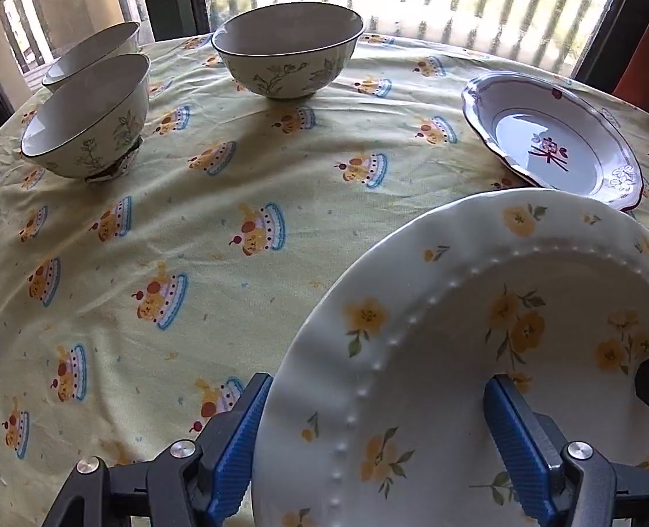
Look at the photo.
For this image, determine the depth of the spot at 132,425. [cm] It's 16.9 cm away.
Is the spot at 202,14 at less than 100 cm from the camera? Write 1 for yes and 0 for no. 1
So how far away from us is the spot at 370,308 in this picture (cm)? Looks like 9.6 cm.
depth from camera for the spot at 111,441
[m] I'd say 0.163 m.
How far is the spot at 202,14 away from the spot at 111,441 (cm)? I get 69.0 cm.
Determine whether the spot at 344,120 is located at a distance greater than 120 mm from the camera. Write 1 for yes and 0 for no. 1
